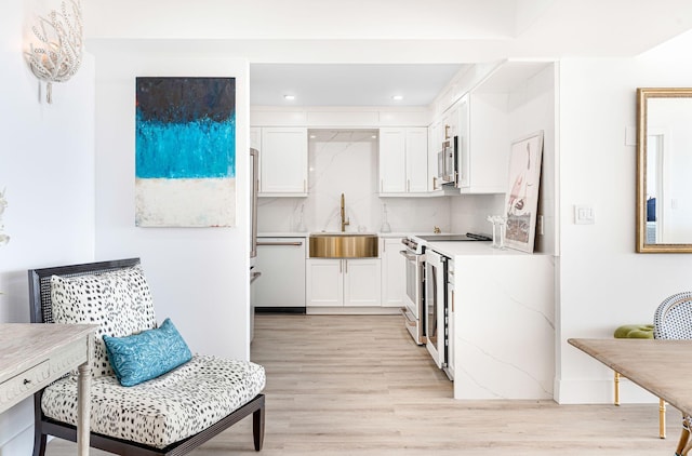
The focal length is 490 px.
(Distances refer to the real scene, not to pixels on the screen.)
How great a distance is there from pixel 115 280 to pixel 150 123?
42.5 inches

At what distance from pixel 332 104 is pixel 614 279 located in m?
3.60

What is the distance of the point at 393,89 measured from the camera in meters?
4.89

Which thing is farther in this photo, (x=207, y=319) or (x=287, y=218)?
(x=287, y=218)

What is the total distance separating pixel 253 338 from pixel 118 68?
266 cm

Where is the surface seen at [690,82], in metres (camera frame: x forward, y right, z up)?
(3.05, 2.16, 0.91)

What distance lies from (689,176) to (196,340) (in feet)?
10.7

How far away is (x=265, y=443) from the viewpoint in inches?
99.2

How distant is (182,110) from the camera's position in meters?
3.03

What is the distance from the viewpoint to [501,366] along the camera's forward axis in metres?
3.12

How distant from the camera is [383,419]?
2816mm

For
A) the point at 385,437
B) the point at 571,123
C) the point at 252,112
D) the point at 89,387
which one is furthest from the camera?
the point at 252,112

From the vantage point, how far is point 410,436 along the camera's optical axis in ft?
8.57

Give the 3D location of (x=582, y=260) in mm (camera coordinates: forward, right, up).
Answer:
(3059, 1489, -208)

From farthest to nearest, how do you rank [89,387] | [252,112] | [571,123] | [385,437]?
[252,112], [571,123], [385,437], [89,387]

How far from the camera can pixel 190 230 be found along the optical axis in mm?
3105

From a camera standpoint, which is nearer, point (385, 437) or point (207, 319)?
point (385, 437)

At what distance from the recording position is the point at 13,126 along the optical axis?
2.24 m

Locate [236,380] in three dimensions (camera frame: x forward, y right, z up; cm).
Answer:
(229, -52, -72)

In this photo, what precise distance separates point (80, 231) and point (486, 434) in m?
2.60

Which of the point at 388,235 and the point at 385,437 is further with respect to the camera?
the point at 388,235

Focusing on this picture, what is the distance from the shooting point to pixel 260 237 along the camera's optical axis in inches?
228

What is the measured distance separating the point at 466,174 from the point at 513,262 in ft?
3.64
